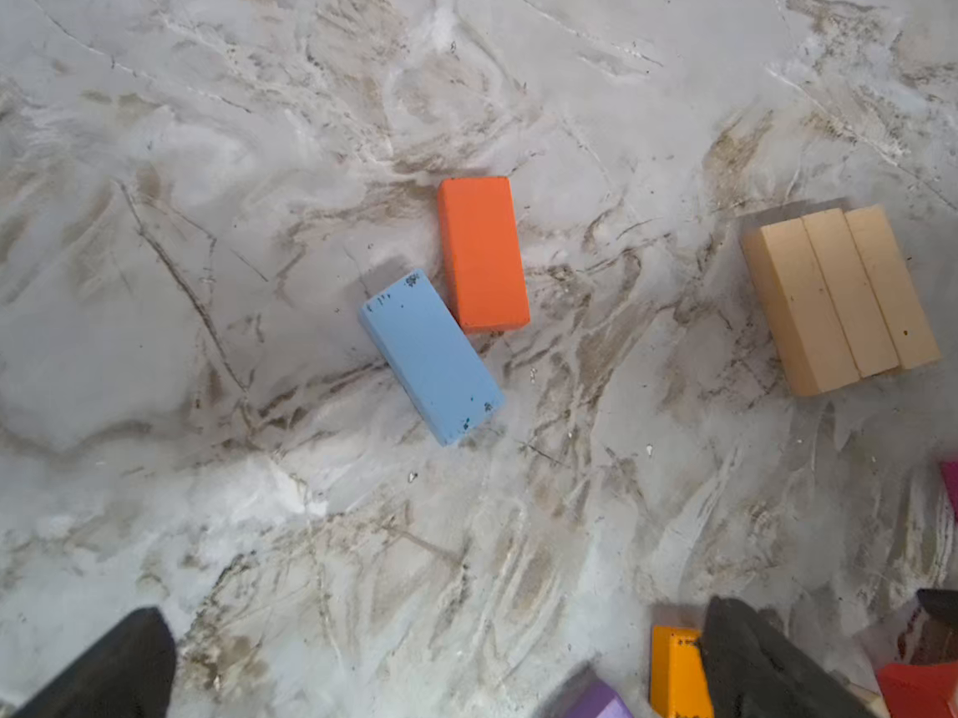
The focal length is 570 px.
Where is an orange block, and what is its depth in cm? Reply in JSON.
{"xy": [475, 202], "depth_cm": 23.6}
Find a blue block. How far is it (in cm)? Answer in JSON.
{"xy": [430, 355], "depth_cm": 21.9}
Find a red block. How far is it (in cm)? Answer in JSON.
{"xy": [920, 689], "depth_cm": 22.6}
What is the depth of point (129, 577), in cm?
19.6
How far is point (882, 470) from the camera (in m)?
0.27
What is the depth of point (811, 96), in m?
0.31
